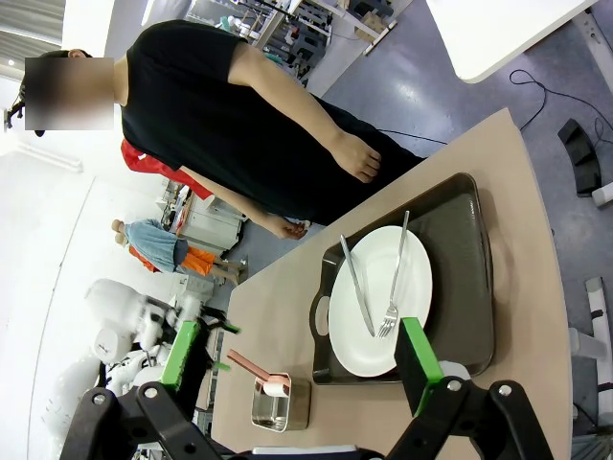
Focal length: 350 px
### Tell me which of the tray at pixel <460, 288> and the table at pixel <279, 317> sits nearer to the lens.
tray

### the depth at the point at <279, 34> (m)?
4.255

### Compute the depth of the point at <452, 76> in camera coordinates. (in m)
1.821

### In terms of depth, which comes first from the camera: the point at <533, 286> or the point at <209, 133>?
point at <533, 286>

### Please estimate how far the table at pixel <279, 317> lies from the tray at pixel <460, 288>. (in m)
0.567

### In terms of distance from the camera, does the point at <501, 315> exceed the point at <106, 143>? Yes or no?
No

### What's the camera's distance to the point at <394, 41> (m)?
2.556

